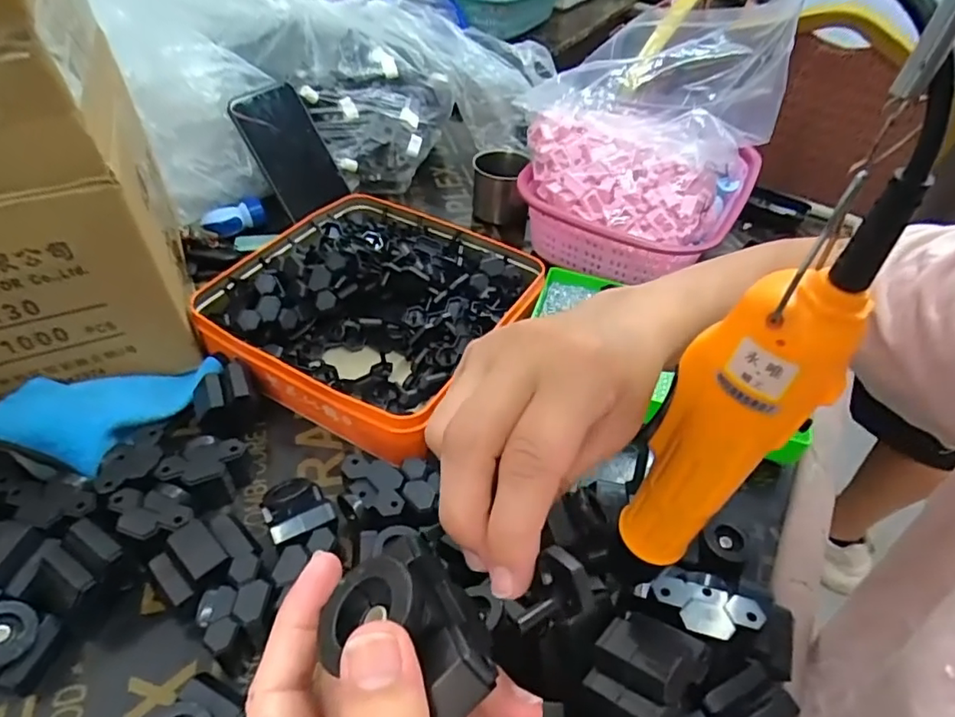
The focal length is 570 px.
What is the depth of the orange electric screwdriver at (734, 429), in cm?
22.3
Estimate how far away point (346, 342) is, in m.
0.492
